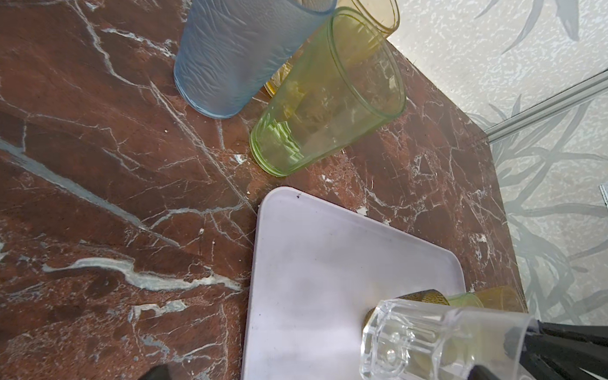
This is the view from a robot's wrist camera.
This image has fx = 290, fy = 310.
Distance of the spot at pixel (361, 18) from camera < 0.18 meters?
No.

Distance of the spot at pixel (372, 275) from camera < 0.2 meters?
No.

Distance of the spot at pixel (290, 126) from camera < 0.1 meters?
No.

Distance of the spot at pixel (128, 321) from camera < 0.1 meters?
No.

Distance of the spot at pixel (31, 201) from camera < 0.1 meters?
No.

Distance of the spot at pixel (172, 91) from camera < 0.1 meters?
No.

